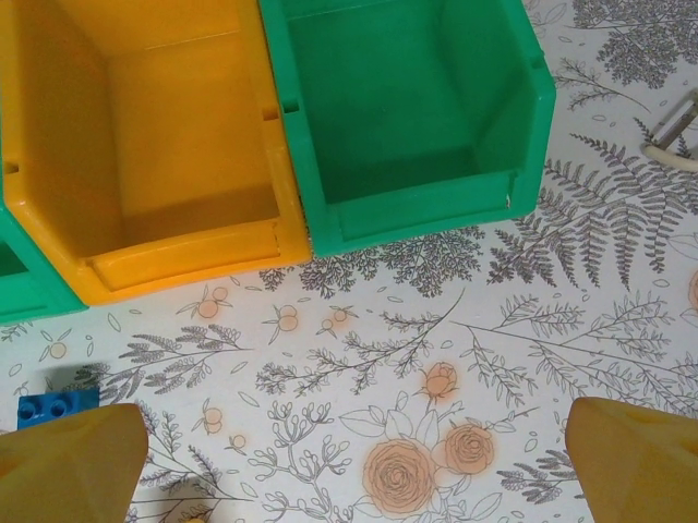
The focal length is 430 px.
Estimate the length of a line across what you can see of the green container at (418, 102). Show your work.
Actual size ≈ 12.0 cm
Opposite edges: (286, 129), (550, 75)
Apparent size = √((550 - 286)² + (129 - 75)²) = 269 px
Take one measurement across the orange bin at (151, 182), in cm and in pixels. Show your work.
Actual size ≈ 11.9 cm
Opposite edges: (7, 161), (277, 104)
Apparent size = √((277 - 7)² + (161 - 104)²) = 276 px
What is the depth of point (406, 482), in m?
0.229
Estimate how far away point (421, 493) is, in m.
0.228
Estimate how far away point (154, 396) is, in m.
0.239
